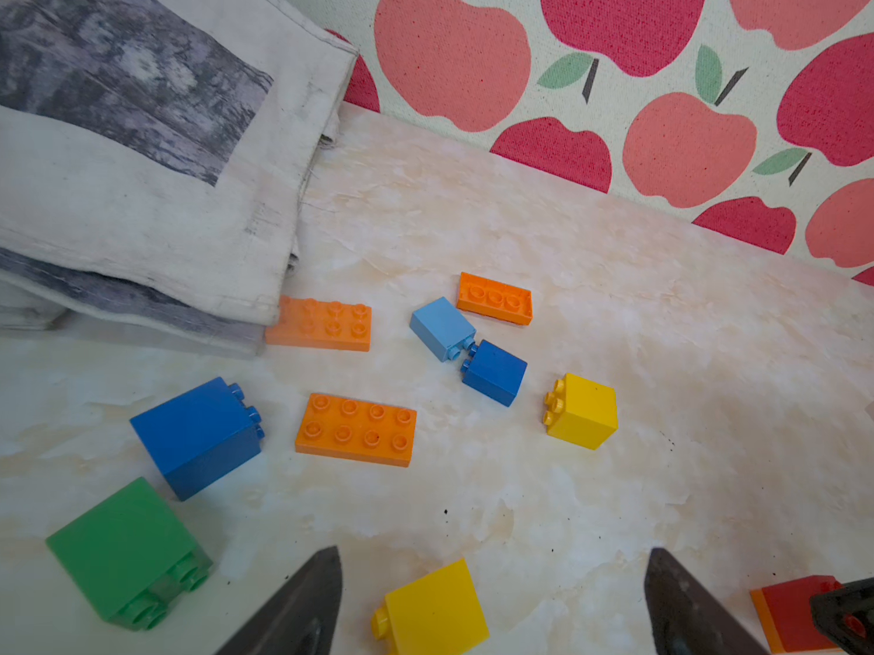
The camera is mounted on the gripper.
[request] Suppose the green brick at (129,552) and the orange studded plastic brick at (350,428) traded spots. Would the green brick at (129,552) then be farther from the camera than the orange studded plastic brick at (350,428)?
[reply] Yes
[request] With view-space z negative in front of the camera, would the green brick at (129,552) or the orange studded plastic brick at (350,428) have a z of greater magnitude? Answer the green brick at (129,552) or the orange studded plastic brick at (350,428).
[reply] The orange studded plastic brick
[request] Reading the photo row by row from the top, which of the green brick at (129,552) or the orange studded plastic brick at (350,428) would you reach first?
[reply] The orange studded plastic brick
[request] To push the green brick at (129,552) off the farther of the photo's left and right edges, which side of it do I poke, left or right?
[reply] Left
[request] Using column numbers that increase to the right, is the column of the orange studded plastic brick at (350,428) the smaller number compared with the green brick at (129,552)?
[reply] No
